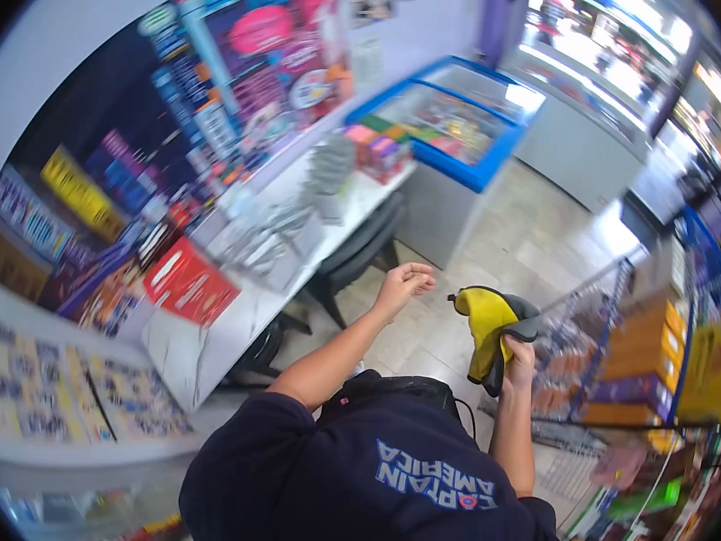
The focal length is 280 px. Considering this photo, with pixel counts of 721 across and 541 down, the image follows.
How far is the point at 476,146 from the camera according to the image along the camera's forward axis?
1.197 m

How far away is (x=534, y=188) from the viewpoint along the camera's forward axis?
1.800 meters

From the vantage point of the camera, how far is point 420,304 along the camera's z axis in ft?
4.895

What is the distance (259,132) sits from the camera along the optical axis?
824 mm

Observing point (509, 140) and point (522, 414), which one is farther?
point (509, 140)

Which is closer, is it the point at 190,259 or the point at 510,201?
the point at 190,259

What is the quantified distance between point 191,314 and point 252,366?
0.437 meters

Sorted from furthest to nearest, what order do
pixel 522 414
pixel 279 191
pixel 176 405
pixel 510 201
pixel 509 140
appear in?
1. pixel 510 201
2. pixel 509 140
3. pixel 279 191
4. pixel 176 405
5. pixel 522 414

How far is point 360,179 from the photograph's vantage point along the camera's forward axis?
956mm

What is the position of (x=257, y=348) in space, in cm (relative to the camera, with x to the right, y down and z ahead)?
(-40.6, 30.6, 101.0)

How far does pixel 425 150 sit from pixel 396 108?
1.529ft

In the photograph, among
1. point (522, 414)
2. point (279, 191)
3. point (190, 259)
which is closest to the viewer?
point (522, 414)

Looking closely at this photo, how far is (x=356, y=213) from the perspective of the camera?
35.38 inches

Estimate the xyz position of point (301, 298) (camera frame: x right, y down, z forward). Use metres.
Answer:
(-0.298, 0.143, 1.385)

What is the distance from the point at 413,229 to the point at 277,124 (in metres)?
0.796

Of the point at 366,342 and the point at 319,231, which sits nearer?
the point at 366,342

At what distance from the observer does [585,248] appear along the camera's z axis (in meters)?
1.555

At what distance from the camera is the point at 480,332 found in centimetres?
37.7

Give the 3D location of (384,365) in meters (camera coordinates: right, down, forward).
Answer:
(0.125, 0.500, 1.406)

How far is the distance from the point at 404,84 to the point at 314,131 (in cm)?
65.2

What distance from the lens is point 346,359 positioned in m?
0.449

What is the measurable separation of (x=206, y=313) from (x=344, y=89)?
997 mm

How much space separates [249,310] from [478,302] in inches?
26.67
